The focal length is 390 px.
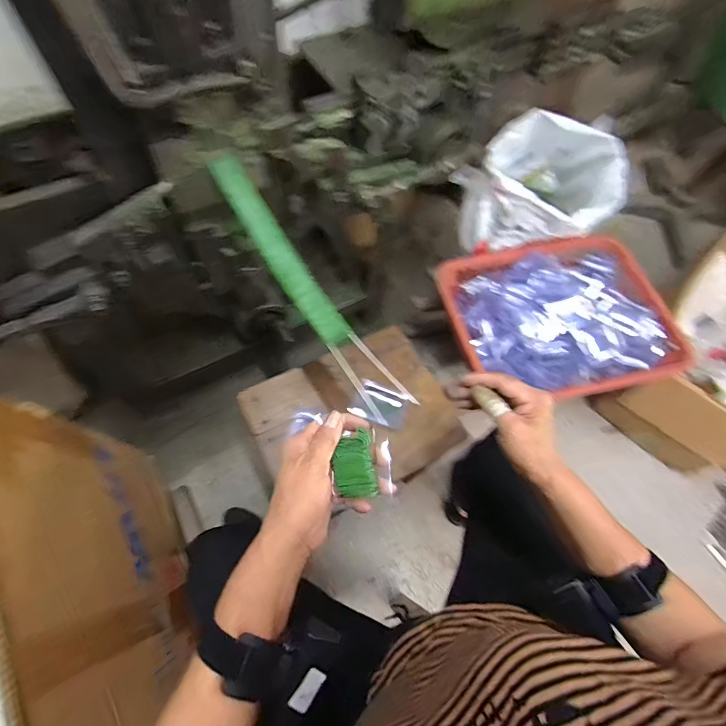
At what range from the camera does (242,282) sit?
803mm

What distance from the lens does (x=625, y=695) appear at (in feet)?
0.790

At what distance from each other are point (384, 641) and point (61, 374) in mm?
929

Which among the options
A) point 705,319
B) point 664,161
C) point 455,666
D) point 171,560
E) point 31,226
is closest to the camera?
point 455,666

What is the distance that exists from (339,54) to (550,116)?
53.0cm

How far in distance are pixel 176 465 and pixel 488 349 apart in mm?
822

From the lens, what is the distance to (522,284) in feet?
3.043

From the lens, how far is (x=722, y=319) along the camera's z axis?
4.581 ft

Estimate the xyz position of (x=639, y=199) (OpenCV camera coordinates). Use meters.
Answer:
(1.301, -0.771, 1.897)

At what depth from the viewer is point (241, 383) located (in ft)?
3.508

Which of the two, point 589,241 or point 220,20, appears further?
point 589,241

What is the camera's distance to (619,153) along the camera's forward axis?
93.5 centimetres

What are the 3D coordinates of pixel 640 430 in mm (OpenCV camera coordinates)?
(763, 188, 1094)

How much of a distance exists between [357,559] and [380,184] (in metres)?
0.856

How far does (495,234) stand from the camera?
0.960 meters

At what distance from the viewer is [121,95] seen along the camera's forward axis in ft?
1.348

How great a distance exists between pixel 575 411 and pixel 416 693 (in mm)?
1137

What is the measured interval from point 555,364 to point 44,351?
1.166 m

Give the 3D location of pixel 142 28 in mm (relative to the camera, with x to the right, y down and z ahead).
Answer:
(-229, -346, 402)

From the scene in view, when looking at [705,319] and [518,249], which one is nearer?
[518,249]

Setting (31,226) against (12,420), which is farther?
(31,226)

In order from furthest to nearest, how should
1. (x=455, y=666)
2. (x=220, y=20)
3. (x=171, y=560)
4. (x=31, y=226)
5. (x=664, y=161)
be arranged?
(x=664, y=161)
(x=171, y=560)
(x=31, y=226)
(x=220, y=20)
(x=455, y=666)

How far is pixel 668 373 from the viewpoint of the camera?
0.918 meters
